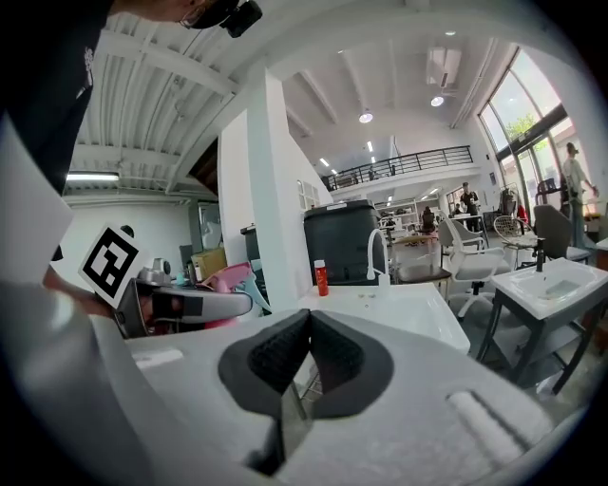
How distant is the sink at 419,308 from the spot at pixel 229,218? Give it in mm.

~1767 millimeters

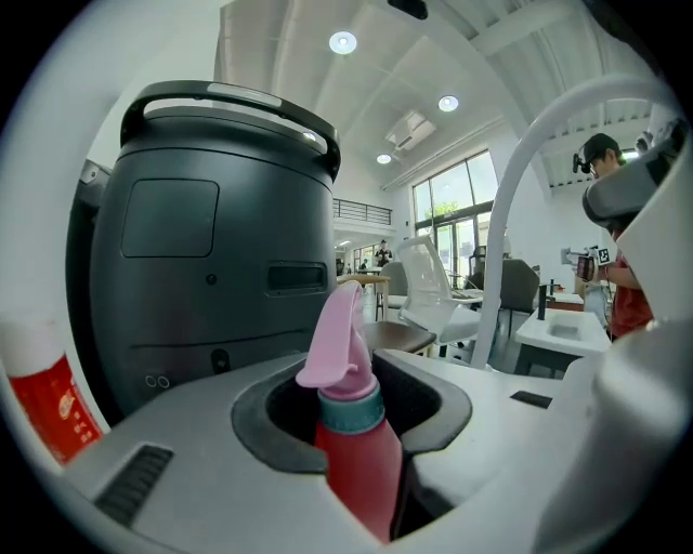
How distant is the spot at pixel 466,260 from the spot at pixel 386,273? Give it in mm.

~4528 millimeters

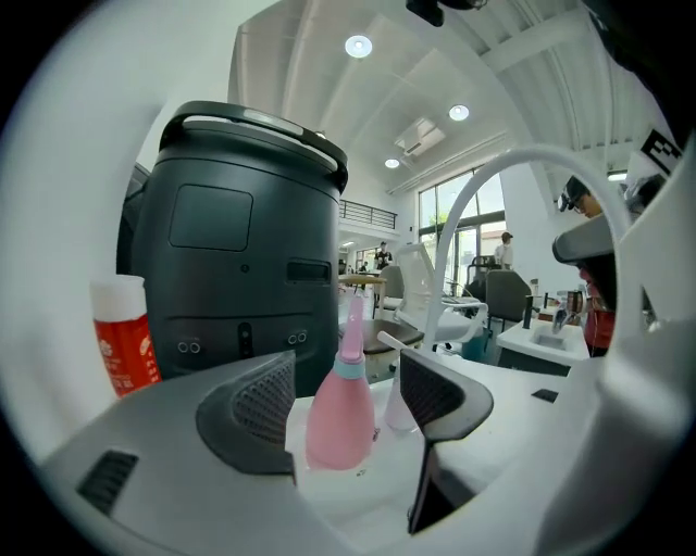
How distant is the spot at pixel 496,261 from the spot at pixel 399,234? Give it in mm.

~4197 millimeters

